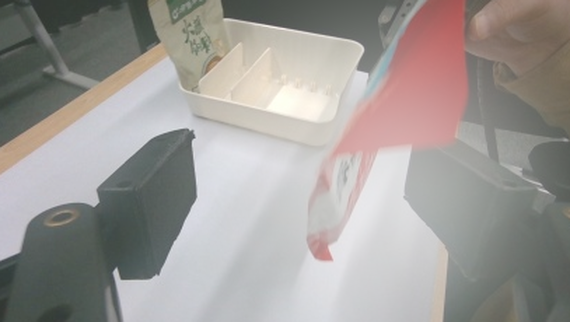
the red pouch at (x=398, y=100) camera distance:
9.4 centimeters
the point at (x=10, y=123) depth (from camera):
140.8 centimeters
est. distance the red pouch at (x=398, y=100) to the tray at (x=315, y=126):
28.3 centimeters
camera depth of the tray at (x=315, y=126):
37.6 centimeters
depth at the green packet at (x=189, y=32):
41.2 centimeters
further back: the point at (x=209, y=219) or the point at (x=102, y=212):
the point at (x=209, y=219)
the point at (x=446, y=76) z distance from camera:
8.7 centimeters
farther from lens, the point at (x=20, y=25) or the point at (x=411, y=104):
the point at (x=20, y=25)
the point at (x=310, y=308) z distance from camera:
27.5 centimeters
